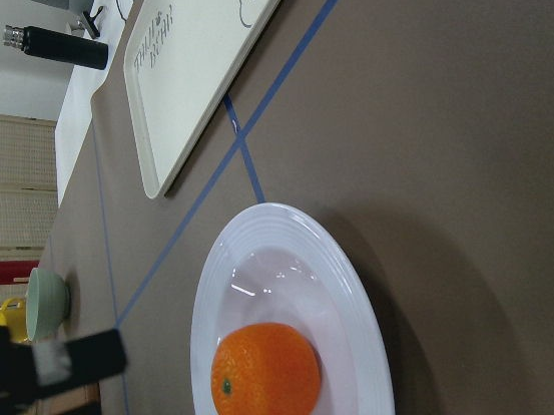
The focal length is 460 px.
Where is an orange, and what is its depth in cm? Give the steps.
Position in the image: (265, 374)
Opposite edges: (211, 368), (319, 368)
Span in the image = 319 - 211 = 108 px
True span ≈ 7.0 cm
Distance = focal length × true span / span in the image = 460 × 7.0 / 108 = 29.8 cm
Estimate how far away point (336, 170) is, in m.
0.313
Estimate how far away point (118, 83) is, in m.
0.728
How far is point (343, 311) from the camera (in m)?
0.251
